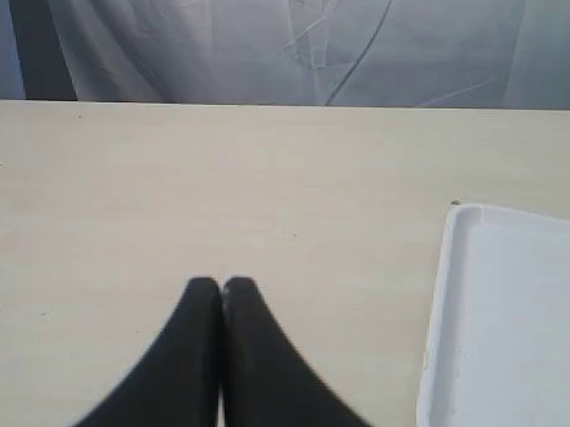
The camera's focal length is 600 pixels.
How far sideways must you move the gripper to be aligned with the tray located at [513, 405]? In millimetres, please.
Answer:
160 to the right
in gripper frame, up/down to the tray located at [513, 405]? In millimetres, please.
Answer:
170 down
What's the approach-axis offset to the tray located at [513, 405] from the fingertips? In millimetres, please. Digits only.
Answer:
162
